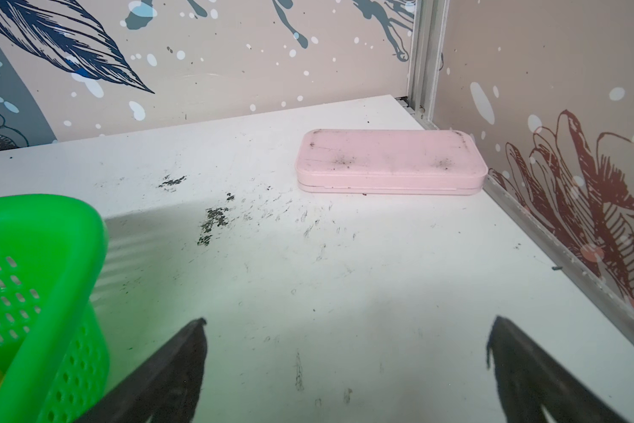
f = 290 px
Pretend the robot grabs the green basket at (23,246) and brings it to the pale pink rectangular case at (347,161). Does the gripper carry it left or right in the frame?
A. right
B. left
A
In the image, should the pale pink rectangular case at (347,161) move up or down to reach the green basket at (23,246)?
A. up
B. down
B
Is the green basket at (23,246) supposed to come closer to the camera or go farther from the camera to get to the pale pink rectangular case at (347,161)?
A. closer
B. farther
B
